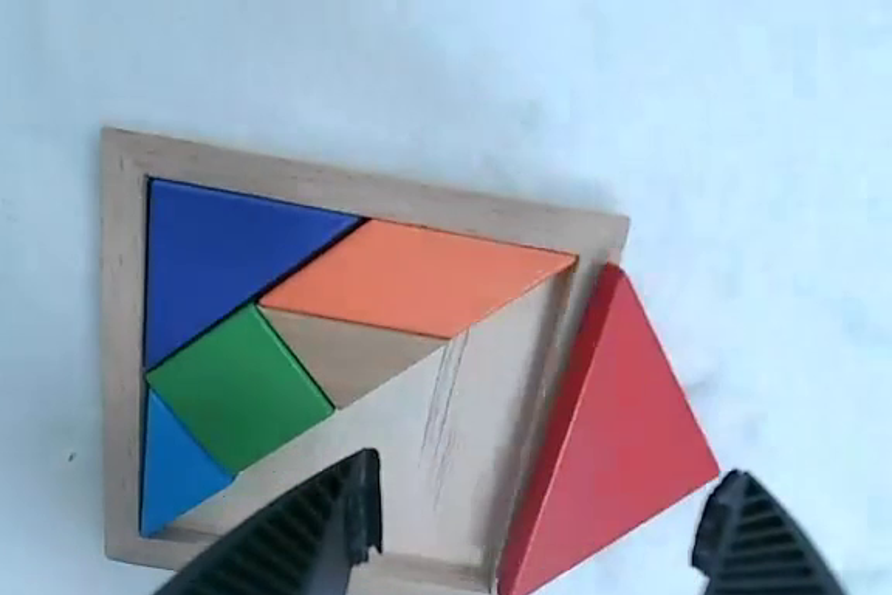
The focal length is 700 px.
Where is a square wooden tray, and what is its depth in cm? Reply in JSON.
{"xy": [364, 182], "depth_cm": 16.4}
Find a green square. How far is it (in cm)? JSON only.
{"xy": [243, 389], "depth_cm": 18.7}
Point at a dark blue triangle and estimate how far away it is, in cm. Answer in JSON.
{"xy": [219, 264], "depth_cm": 17.6}
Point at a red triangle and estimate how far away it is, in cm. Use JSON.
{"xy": [606, 436], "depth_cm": 18.5}
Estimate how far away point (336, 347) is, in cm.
18.1
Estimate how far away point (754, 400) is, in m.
0.19
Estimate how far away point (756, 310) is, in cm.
17.9
